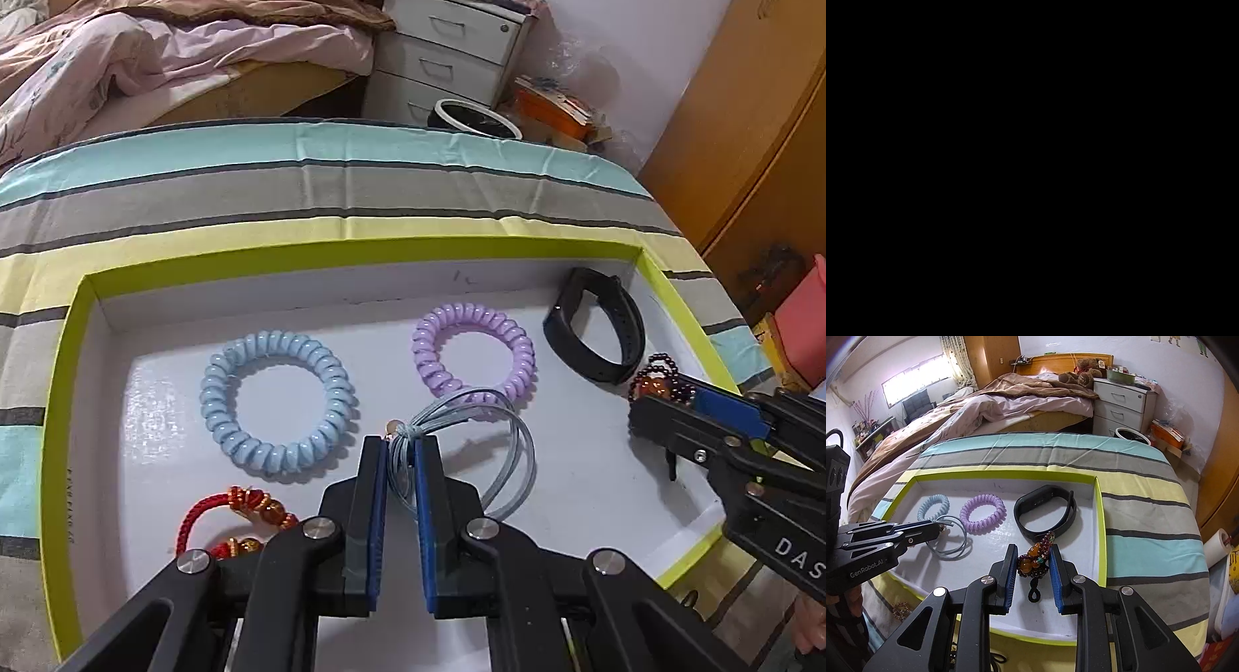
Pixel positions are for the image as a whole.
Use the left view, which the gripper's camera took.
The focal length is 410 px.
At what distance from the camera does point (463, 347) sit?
0.172 meters

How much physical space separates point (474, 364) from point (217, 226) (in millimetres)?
143

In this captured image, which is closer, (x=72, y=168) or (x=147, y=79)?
(x=72, y=168)

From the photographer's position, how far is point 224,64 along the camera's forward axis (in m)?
0.604

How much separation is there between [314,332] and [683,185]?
1.217 metres

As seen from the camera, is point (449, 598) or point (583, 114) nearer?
point (449, 598)

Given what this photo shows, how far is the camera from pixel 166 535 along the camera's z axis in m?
0.100

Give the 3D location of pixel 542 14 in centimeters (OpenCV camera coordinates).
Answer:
(46.7, -113.7, 106.7)

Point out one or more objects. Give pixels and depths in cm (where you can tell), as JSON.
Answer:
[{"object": "striped cloth", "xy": [275, 190], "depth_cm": 21.1}, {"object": "blue coil hair tie", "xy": [275, 393]}, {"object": "bed", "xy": [109, 56], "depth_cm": 36.1}, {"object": "purple coil hair tie", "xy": [473, 350]}, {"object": "black wristband", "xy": [598, 327], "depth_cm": 20.5}, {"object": "wooden wardrobe", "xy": [808, 76]}]

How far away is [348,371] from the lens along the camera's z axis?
0.499 ft

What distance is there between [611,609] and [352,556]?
4.7cm

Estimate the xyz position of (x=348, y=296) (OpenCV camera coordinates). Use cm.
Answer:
(-2.6, -1.6, 16.6)

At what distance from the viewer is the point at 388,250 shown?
161mm

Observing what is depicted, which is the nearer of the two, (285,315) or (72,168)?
(285,315)

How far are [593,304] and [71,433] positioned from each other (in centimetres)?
24.5

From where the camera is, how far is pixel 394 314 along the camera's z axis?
17.2cm

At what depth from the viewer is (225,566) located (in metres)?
0.065

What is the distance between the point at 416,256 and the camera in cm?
16.7
